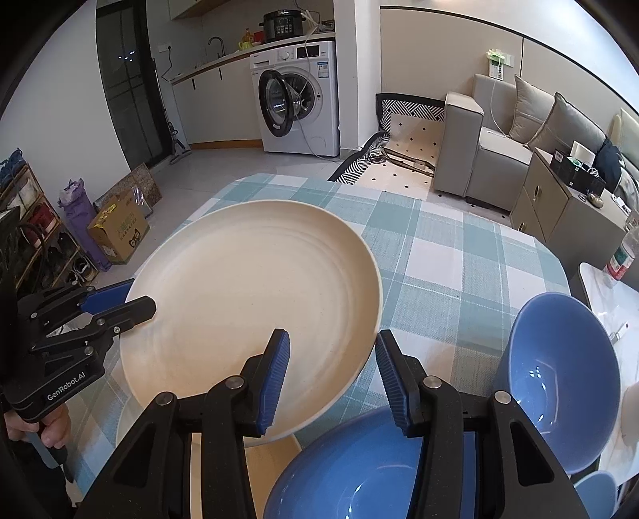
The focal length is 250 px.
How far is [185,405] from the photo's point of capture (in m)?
0.067

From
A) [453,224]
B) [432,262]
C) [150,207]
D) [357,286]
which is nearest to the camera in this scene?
[357,286]

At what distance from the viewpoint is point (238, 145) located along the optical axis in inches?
74.05

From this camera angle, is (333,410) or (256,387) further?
(333,410)

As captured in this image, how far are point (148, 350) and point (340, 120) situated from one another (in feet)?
5.288

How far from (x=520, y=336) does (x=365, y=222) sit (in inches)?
10.60

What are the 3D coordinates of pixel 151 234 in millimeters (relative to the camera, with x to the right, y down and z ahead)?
(-1083, -249, 1168)

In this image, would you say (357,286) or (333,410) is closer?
(357,286)

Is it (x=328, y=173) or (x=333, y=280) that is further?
(x=328, y=173)

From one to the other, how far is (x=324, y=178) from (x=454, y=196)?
76.8cm

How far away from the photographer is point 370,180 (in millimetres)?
1323

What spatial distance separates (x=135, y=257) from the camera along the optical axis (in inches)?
40.83

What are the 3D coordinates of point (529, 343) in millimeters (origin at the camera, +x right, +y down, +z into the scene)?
(193, 65, 172)

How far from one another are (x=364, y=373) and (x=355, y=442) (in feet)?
0.329

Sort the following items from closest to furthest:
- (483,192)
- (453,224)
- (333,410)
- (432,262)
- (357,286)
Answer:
1. (357,286)
2. (333,410)
3. (432,262)
4. (453,224)
5. (483,192)

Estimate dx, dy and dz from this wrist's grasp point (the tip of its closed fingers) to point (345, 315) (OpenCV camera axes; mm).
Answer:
(8, -10, 33)

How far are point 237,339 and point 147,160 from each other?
8.764ft

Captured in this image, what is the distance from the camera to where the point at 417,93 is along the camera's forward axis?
1.377m

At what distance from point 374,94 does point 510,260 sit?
170.3 cm

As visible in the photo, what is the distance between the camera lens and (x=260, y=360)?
0.094 meters

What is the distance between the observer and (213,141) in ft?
6.371

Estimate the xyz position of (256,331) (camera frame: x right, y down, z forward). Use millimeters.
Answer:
(-52, 39, 163)

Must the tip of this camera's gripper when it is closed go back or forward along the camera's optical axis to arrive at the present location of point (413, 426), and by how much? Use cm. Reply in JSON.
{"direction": "back", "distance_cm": 6.6}

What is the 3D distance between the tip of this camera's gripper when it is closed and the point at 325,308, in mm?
43

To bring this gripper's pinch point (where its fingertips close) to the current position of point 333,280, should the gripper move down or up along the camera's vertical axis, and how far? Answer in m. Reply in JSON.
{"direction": "up", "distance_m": 0.033}

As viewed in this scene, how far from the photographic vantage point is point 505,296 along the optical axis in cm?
26.2

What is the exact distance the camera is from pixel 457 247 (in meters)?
0.322
